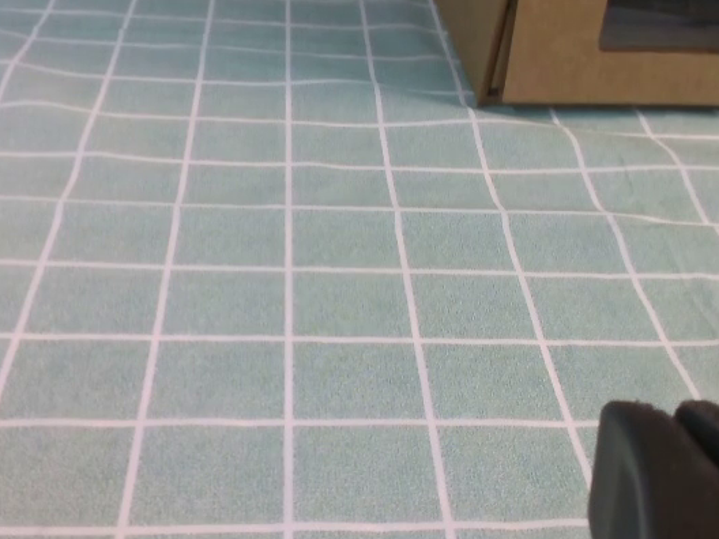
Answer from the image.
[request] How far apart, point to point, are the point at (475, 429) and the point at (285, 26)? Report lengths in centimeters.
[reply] 31.4 cm
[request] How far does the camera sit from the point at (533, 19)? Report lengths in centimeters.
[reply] 40.8 cm
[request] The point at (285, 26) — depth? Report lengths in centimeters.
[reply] 50.2 cm
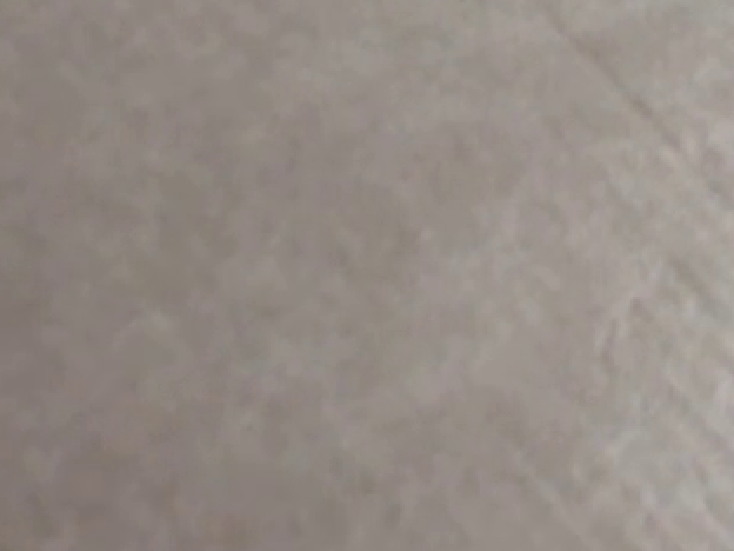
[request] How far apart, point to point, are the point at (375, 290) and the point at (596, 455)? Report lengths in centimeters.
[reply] 2.1 cm
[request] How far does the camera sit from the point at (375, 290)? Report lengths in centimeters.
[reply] 11.2 cm
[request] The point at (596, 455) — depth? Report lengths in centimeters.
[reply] 10.9 cm
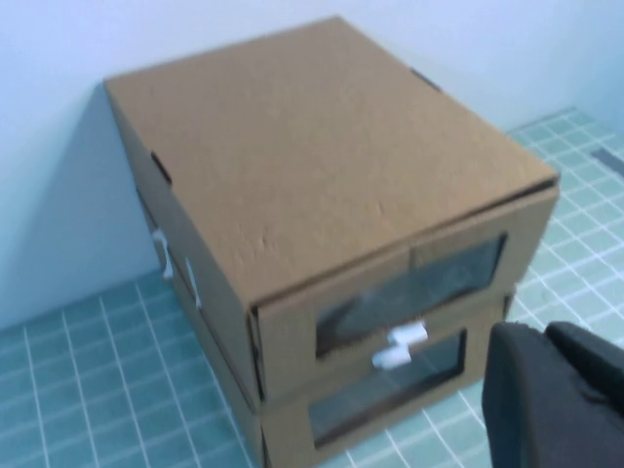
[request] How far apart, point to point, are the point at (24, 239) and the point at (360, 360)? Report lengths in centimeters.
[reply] 42.1 cm
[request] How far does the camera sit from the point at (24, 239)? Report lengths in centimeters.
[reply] 68.7 cm
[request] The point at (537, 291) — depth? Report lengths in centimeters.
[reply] 76.9 cm
